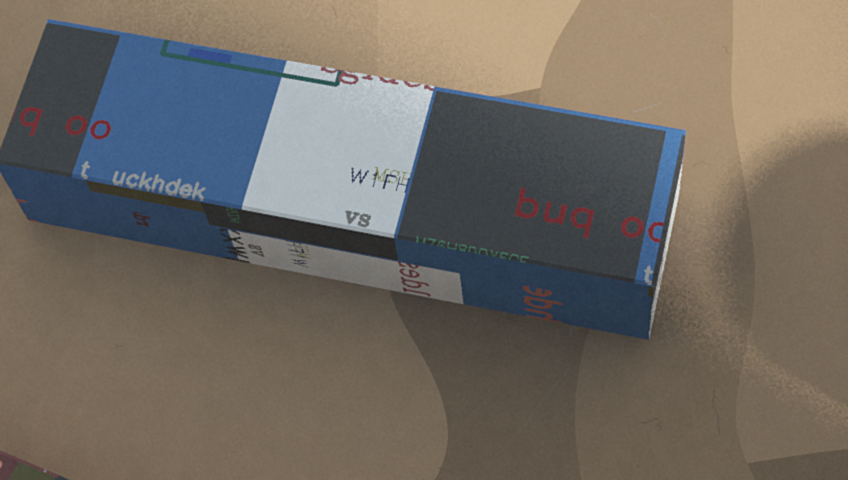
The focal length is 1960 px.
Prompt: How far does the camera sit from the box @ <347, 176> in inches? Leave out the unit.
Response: 20.4

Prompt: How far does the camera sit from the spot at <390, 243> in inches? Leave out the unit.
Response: 20.2

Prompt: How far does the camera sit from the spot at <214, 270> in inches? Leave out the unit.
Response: 21.6

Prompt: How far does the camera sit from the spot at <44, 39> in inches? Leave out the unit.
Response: 21.3

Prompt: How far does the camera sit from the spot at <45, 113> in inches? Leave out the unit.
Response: 20.9

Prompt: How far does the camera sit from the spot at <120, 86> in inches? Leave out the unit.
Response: 21.0

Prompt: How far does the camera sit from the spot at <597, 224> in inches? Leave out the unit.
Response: 19.9

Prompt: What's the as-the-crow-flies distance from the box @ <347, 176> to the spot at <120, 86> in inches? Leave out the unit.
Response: 2.7

